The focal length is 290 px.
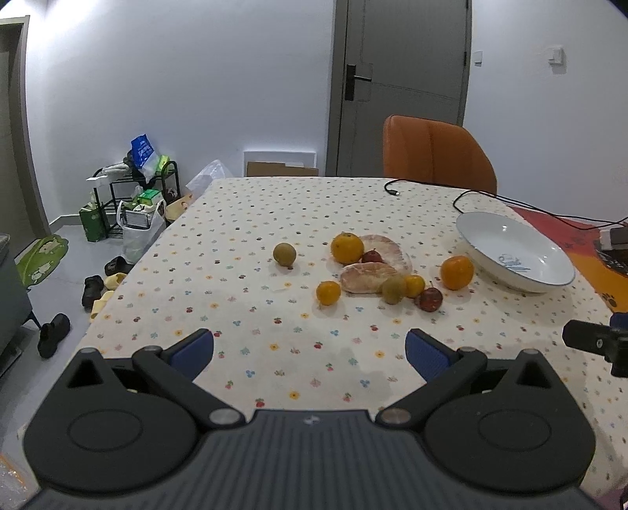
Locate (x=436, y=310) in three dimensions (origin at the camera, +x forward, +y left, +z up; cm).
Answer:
(28.1, -13.0, -5.1)

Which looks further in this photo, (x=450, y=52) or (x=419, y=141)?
(x=450, y=52)

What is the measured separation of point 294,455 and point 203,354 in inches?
3.44

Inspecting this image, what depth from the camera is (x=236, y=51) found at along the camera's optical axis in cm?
137.3

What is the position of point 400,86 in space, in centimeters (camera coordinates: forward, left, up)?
(149.6, -55.0, 107.8)

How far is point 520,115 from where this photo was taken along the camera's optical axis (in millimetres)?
1017

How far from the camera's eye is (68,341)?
1022 millimetres

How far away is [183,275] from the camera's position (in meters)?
0.313

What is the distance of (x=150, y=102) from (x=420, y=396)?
2095 mm

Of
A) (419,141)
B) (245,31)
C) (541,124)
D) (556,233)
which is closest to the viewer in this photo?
(556,233)

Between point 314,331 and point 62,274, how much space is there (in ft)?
6.729

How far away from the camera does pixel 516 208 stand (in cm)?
60.2

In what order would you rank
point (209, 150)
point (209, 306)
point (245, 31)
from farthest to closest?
point (209, 150) > point (245, 31) > point (209, 306)

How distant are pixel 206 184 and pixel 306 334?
1578 mm

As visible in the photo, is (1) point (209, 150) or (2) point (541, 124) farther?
(1) point (209, 150)

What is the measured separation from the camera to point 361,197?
545 mm

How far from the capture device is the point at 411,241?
40.8 cm

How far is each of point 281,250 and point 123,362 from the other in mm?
255

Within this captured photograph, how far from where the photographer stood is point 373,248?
1.177 feet

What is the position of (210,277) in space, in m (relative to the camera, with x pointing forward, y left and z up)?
(0.314, 0.112, -0.017)

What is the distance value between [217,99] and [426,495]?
6.303ft

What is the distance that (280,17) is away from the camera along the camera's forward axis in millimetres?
1264

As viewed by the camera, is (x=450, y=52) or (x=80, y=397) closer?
(x=80, y=397)
